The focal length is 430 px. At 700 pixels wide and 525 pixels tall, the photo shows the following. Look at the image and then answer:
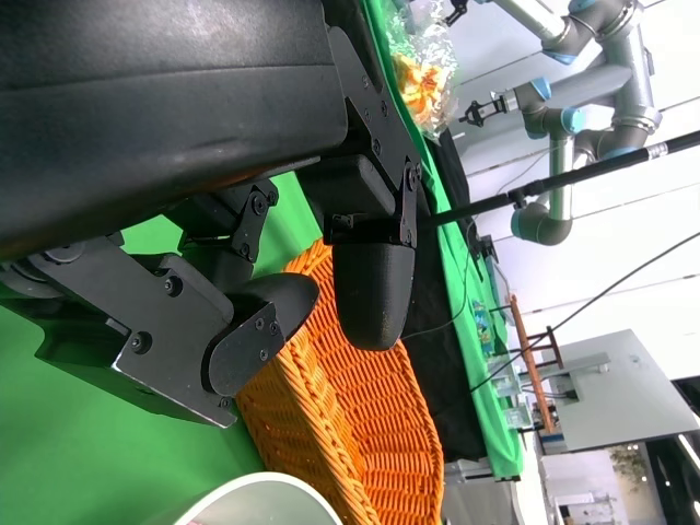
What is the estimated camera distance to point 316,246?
1.145 feet

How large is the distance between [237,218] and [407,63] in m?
0.811

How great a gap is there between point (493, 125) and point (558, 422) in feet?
3.379

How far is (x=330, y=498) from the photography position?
29.3cm

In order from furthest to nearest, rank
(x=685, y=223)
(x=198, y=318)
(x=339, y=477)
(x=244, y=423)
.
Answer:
(x=685, y=223)
(x=244, y=423)
(x=339, y=477)
(x=198, y=318)

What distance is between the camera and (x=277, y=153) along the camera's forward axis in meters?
0.078

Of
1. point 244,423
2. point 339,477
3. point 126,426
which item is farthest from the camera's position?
point 244,423

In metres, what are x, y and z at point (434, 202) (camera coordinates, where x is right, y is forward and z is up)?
(0.163, 0.912, 0.129)

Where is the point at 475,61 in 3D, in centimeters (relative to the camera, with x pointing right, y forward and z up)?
(45.6, 165.5, 78.4)

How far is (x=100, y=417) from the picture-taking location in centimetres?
22.4

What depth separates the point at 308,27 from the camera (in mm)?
84

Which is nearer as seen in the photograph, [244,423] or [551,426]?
[244,423]

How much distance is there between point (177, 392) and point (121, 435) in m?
0.190

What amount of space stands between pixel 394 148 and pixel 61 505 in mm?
219

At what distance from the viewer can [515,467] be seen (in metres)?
1.010

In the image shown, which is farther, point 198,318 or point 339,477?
point 339,477

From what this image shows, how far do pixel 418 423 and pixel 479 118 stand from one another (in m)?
1.121

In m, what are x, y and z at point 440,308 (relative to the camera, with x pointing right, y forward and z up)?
(0.181, 0.946, -0.100)

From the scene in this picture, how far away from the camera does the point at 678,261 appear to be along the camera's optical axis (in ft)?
6.031

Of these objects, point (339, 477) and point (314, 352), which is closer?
point (339, 477)

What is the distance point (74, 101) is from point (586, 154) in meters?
1.762

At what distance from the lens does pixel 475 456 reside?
103.2cm

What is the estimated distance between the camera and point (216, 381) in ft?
0.297
